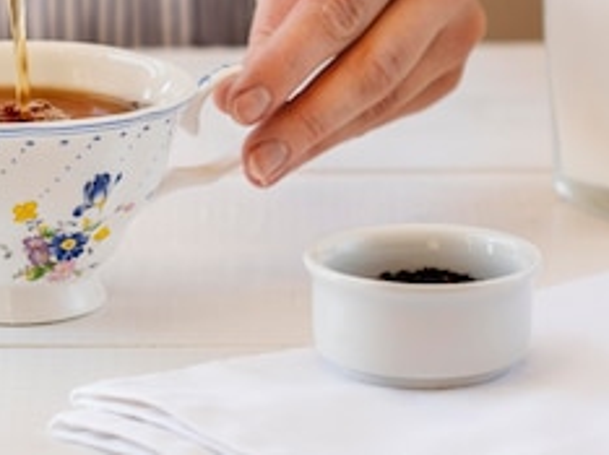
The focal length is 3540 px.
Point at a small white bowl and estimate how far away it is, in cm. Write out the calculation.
Pixel: (422, 310)
Endpoints: (313, 302), (529, 305)
Size in the image = √((529 - 313)² + (305 - 302)²) = 216 px
True size ≈ 6.1 cm
Distance from the camera = focal length × true size / size in the image = 3540 × 6.1 / 216 = 100.0 cm
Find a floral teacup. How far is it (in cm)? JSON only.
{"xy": [27, 172], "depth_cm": 104.1}
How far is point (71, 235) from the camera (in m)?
1.048
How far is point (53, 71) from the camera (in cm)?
111.9
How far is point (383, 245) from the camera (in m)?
1.038
